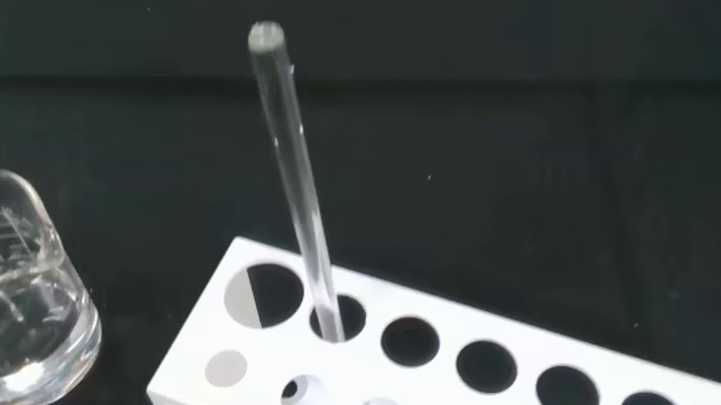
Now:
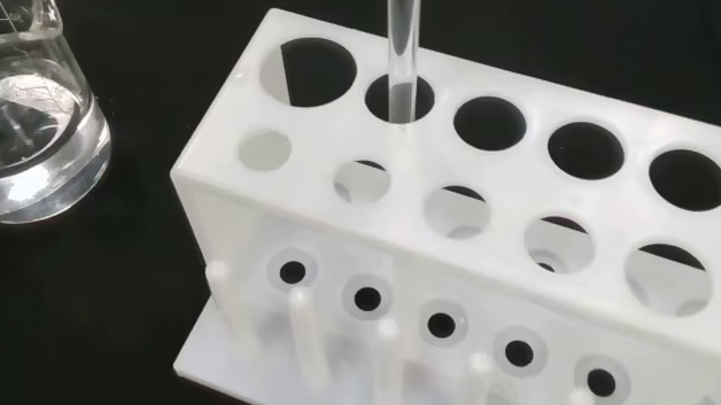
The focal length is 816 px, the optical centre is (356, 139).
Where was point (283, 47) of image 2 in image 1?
[247, 269]
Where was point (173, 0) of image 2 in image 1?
[161, 197]
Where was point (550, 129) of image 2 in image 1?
[458, 346]
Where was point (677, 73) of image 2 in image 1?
[593, 262]
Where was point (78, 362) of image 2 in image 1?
out of view
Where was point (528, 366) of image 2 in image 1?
out of view
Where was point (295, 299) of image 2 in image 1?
out of view
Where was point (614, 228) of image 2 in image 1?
out of view
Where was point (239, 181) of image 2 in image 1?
[202, 397]
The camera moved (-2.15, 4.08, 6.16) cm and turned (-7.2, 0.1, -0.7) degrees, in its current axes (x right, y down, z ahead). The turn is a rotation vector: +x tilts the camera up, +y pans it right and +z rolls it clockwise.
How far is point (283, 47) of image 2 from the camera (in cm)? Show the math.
In image 1: (247, 269)
Lens distortion: small
Corrected for the turn = (247, 269) rotated by (7.2, -0.1, 0.7) degrees = (246, 164)
Shift in y = 164 − 47 = 117 px
Pixels from centre = 164 − 139 = 25 px
Depth = (focal length × move down − pixels from centre × move ahead) ÷ shift = (816 × 4.08 − 25 × 6.16) ÷ 117 = (3329.28 − 154) ÷ 117 = 3175.28 ÷ 117 = 27.1 cm
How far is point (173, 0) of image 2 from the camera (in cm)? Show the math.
In image 1: (161, 197)
Lens distortion: small
Corrected for the turn = (161, 197) rotated by (7.2, -0.1, 0.7) degrees = (160, 92)
Shift in y = 92 − 0 = 92 px
Pixels from centre = 92 − 139 = -47 px
Depth = (focal length × move down − pixels from centre × move ahead) ÷ shift = (816 × 4.08 − (-47) × 6.16) ÷ 92 = (3329.28 − (-289.52)) ÷ 92 = 3618.8 ÷ 92 = 39.3 cm
